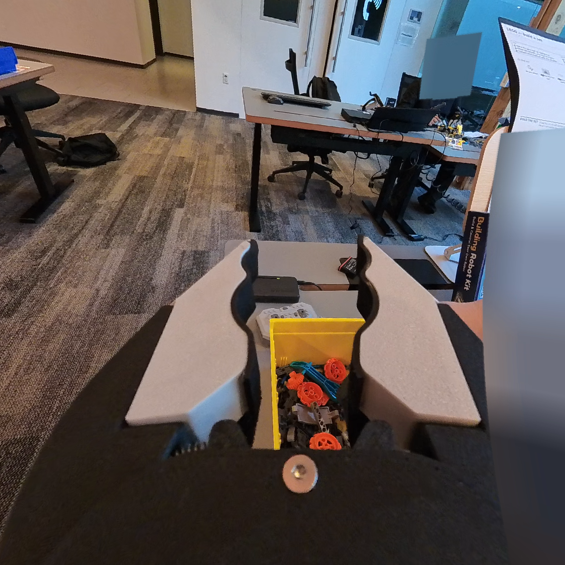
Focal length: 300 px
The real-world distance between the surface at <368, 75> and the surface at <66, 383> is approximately 474 centimetres.
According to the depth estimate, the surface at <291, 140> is 161 centimetres from the camera.
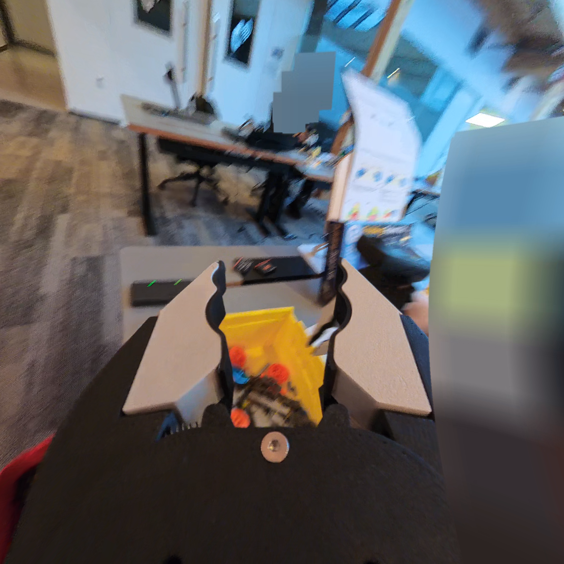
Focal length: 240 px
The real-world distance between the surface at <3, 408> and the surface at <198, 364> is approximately 128 centimetres.
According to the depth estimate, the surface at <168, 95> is 350 centimetres from the camera.
